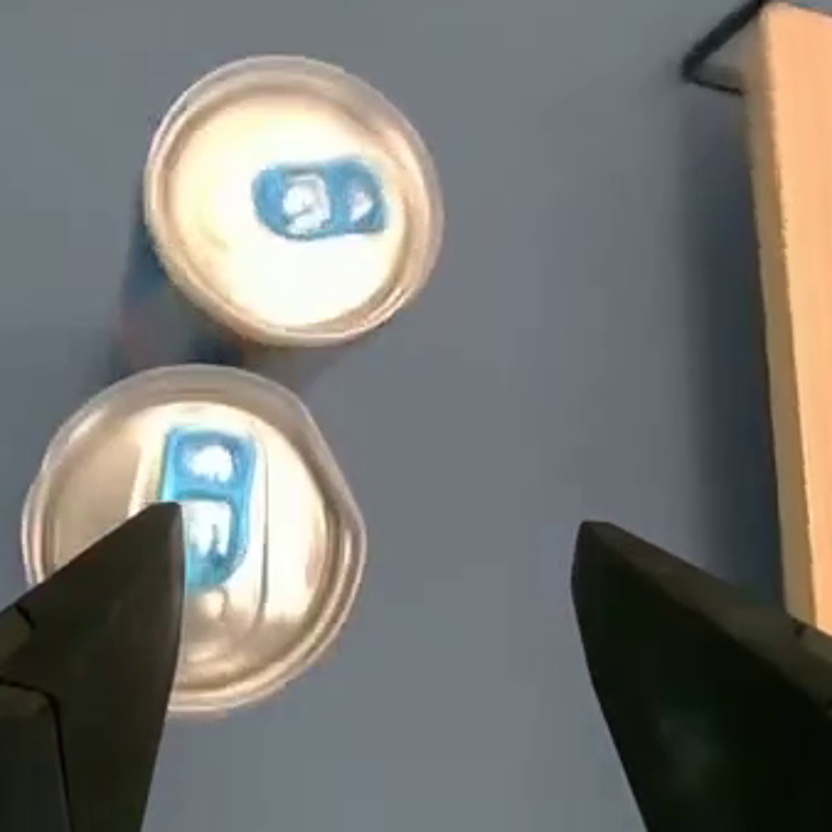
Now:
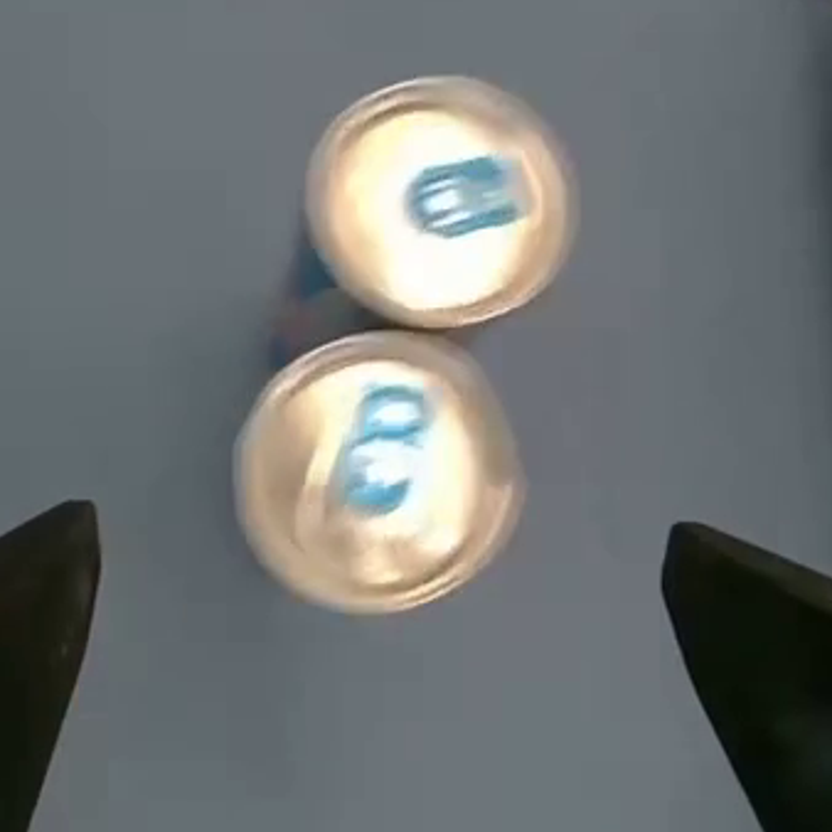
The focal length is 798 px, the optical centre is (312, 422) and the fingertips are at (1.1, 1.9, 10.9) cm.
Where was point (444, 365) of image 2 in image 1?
[267, 403]
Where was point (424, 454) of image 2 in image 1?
[246, 510]
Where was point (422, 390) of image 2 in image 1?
[239, 435]
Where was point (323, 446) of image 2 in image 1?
[130, 503]
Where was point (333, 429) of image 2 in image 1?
[139, 482]
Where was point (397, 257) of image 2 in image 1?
[245, 262]
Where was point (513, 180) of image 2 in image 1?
[378, 183]
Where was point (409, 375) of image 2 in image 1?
[223, 417]
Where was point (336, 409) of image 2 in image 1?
[141, 458]
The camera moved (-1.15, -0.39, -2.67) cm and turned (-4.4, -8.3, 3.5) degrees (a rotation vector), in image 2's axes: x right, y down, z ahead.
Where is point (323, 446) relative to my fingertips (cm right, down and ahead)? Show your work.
Match in image 1: (130, 503)
Lens distortion: small
Corrected for the turn = (130, 503) rotated by (4.4, 8.3, -3.5) degrees = (252, 447)
Disparity in x = 252 - 323 = -71 px
Pixels from centre = 252 - 312 = -60 px
Depth = (focal length * move right - pixels from centre * move ahead) / disparity = (798 * (-1.15) - (-60) * (-2.67)) / (-71) = (-917.7 - 160.2) / (-71) = -1077.9 / (-71) = 15.2 cm
Right of the camera = (x - centre x) * depth / focal length = (323 - 312) * 15.2 / 798 = 0.2 cm
Down from the camera = (y - centre y) * depth / focal length = (446 - 422) * 15.2 / 798 = 0.5 cm
Offset = (right, down, depth) - fingertips = (0.2, 0.5, 15.2) - (1.1, 1.9, 10.9) = (-0.9, -1.4, 4.3) cm
Would closing now pinch that exact spot? no
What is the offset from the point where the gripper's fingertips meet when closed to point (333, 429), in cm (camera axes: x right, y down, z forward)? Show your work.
Match in image 1: (139, 482)
Lens distortion: small
Corrected for the turn = (139, 482) rotated by (4.4, 8.3, -3.5) degrees = (260, 427)
Disparity in x = 260 - 333 = -73 px
Pixels from centre = 260 - 312 = -52 px
Depth = (focal length * move right - pixels from centre * move ahead) / disparity = (798 * (-1.15) - (-52) * (-2.67)) / (-73) = (-917.7 - 138.84) / (-73) = -1056.54 / (-73) = 14.5 cm
Right of the camera = (x - centre x) * depth / focal length = (333 - 312) * 14.5 / 798 = 0.4 cm
Down from the camera = (y - centre y) * depth / focal length = (429 - 422) * 14.5 / 798 = 0.1 cm
Offset = (right, down, depth) - fingertips = (0.4, 0.1, 14.5) - (1.1, 1.9, 10.9) = (-0.7, -1.8, 3.6) cm
Would closing now pinch that exact spot? no
